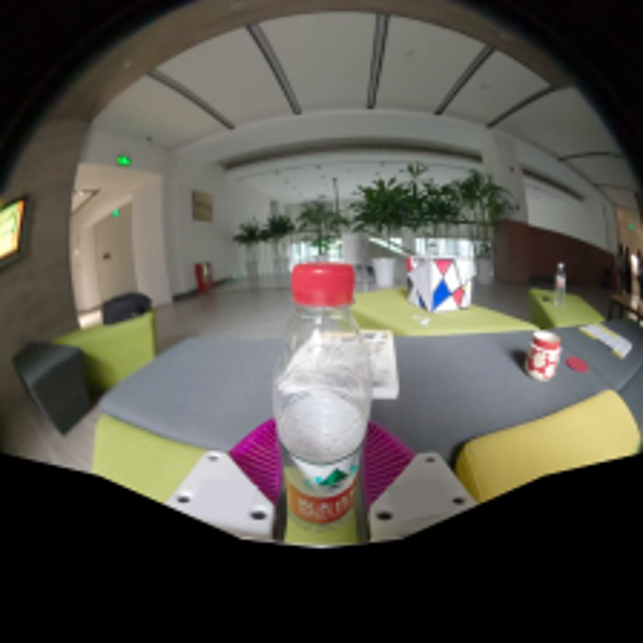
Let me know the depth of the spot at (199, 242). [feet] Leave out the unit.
15.2
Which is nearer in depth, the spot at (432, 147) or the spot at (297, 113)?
spot at (297, 113)
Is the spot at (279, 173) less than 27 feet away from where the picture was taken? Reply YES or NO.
YES.
